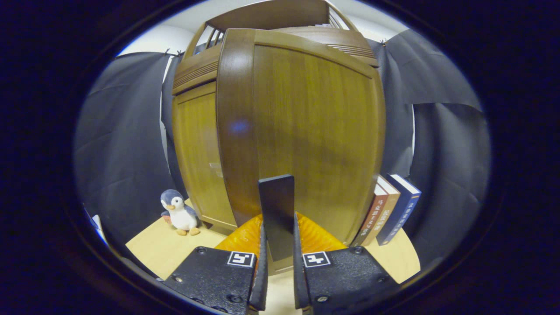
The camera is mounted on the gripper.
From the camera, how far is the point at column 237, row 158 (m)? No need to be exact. around 0.14 meters
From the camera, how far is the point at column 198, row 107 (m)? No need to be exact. around 0.30 meters
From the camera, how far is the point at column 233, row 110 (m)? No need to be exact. around 0.12 meters
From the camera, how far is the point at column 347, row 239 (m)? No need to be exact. around 0.32 meters
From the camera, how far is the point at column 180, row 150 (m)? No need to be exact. around 0.36 meters
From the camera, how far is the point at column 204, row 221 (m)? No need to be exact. around 0.50 meters
